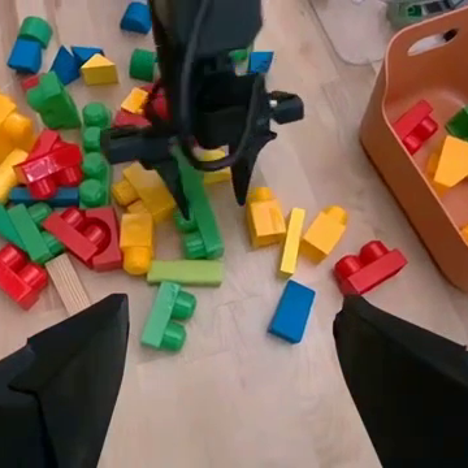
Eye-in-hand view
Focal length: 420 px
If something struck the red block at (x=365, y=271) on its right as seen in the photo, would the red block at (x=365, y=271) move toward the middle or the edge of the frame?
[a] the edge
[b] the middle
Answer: [b] the middle
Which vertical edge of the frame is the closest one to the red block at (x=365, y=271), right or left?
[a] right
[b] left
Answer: [a] right
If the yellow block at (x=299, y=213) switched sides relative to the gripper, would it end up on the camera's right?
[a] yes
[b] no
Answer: [b] no
